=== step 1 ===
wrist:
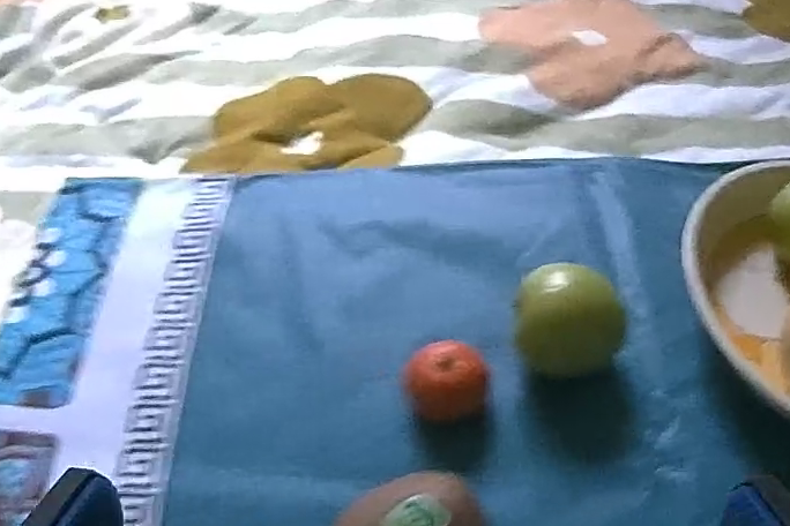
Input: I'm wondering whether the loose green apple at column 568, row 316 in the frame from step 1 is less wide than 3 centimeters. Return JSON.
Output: {"estimate": false}
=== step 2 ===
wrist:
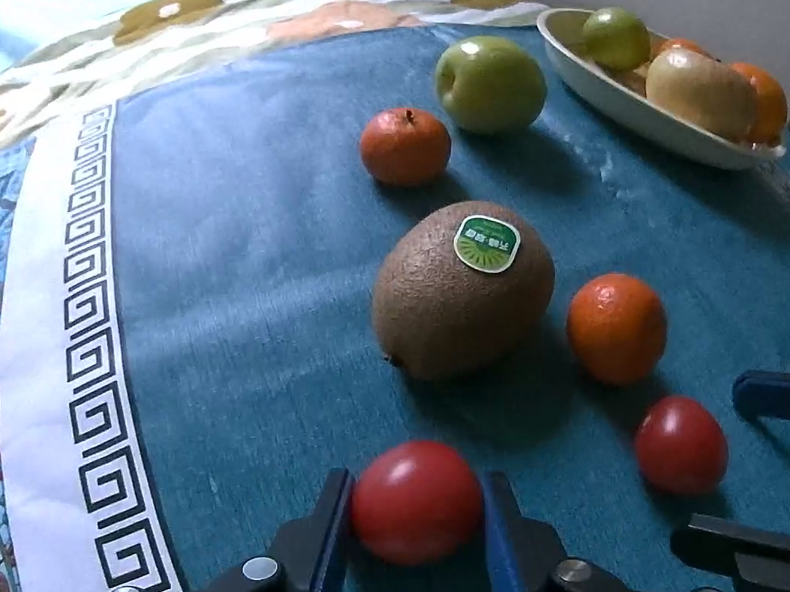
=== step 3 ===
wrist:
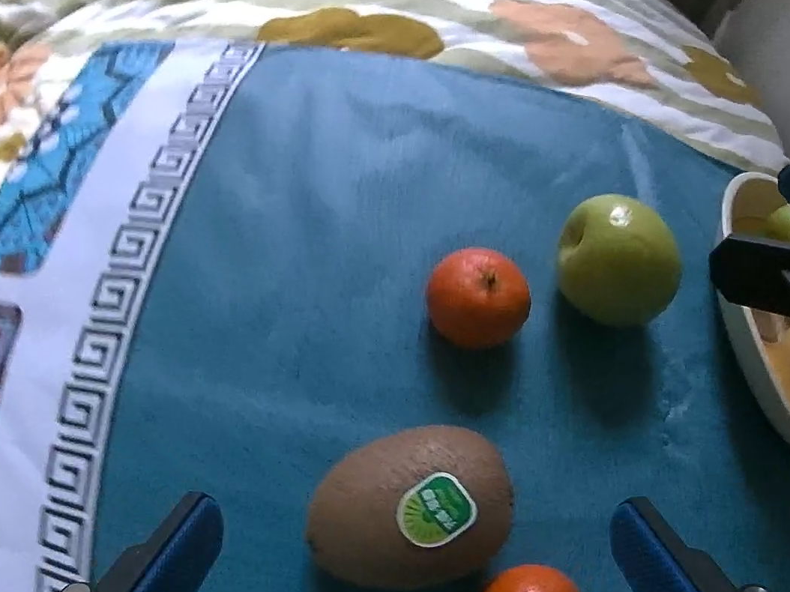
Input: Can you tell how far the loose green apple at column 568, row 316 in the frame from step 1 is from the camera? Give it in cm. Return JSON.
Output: {"estimate_cm": 31.2}
